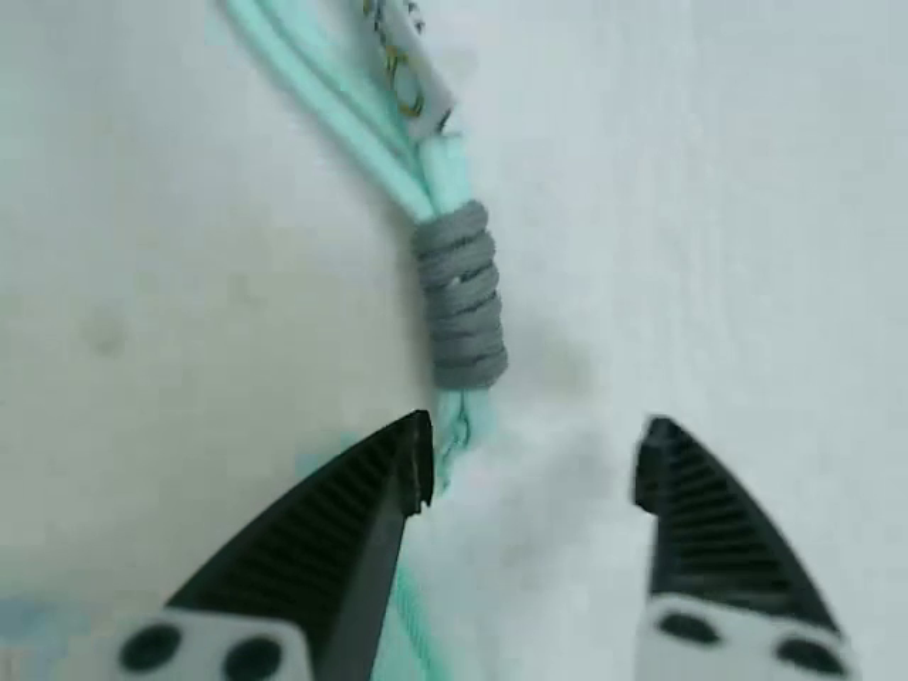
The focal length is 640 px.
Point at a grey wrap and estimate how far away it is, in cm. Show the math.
Pixel: (451, 247)
Edge pixels: (448, 214), (477, 387)
Apparent span = √((477 − 448)² + (387 − 214)²) = 175 px
Real span ≈ 3.9 cm
Distance = focal length × real span / apparent span = 640 × 3.9 / 175 = 14.3 cm
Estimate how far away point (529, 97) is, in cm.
13.2
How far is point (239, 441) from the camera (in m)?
0.153
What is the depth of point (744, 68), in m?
0.130
